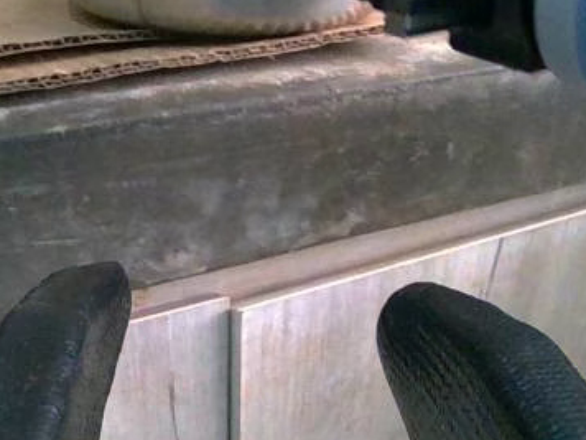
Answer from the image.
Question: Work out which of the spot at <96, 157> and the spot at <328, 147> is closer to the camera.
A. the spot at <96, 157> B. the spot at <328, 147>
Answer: A

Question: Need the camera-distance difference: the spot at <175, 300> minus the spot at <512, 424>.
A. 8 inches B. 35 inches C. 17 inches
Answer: A

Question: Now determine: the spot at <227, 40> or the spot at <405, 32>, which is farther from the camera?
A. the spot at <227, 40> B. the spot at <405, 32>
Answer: A

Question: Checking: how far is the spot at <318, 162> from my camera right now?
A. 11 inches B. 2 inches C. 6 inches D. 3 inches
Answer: A

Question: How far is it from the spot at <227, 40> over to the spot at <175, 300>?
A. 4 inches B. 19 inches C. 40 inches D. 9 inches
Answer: A

